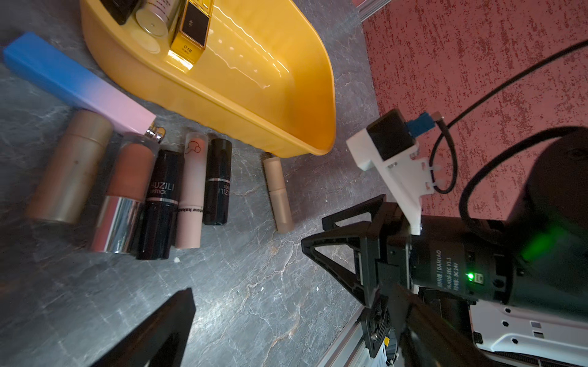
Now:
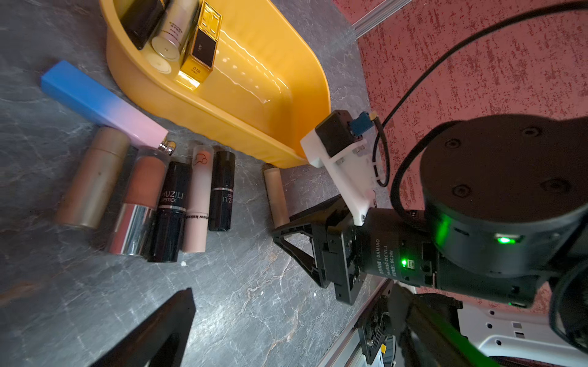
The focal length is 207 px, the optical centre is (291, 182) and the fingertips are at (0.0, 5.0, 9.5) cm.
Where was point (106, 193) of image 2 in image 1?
[85, 185]
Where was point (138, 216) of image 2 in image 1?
[123, 210]
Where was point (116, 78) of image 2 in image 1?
[96, 56]
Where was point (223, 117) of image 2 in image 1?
[221, 103]
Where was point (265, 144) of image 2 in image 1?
[268, 132]
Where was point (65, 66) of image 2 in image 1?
[34, 40]
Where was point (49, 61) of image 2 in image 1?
[13, 34]
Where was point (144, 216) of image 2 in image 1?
[130, 209]
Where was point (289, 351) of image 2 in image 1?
[291, 348]
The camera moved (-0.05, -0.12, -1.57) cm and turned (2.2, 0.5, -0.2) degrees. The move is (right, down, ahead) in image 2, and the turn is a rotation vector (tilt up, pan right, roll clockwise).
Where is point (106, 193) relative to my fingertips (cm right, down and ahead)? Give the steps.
Match in image 1: (85, 185)
Lens distortion: small
With the camera's turn undone = (85, 185) rotated by (-2.2, -0.5, 0.2) degrees = (81, 192)
Shift in x = 81 - 106 = -25 px
Pixels from centre = 81 - 291 = -210 px
Depth = (focal length * move right - pixels from centre * move ahead) / shift = (207 * (-0.05) - (-210) * (-1.57)) / (-25) = (-10.35 - 329.7) / (-25) = -340.05 / (-25) = 13.6 cm
Right of the camera = (x - centre x) * depth / focal length = (106 - 291) * 13.6 / 207 = -12.2 cm
Down from the camera = (y - centre y) * depth / focal length = (193 - 182) * 13.6 / 207 = 0.7 cm
Offset = (right, down, depth) - fingertips = (-12.2, 0.7, 13.6) - (0.0, 5.0, 9.5) = (-12.2, -4.3, 4.1) cm
Between the fingers? no
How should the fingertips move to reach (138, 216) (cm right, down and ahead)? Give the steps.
Match in image 1: (123, 210)
Lens distortion: small
With the camera's turn undone = (123, 210) rotated by (-2.2, -0.5, 0.2) degrees = (119, 218)
Shift in x = 119 - 138 = -19 px
Pixels from centre = 119 - 291 = -172 px
Depth = (focal length * move right - pixels from centre * move ahead) / shift = (207 * (-0.05) - (-172) * (-1.57)) / (-19) = (-10.35 - 270.04) / (-19) = -280.39 / (-19) = 14.8 cm
Right of the camera = (x - centre x) * depth / focal length = (138 - 291) * 14.8 / 207 = -10.9 cm
Down from the camera = (y - centre y) * depth / focal length = (216 - 182) * 14.8 / 207 = 2.4 cm
Offset = (right, down, depth) - fingertips = (-10.9, 2.4, 14.8) - (0.0, 5.0, 9.5) = (-10.9, -2.6, 5.3) cm
Between the fingers? no
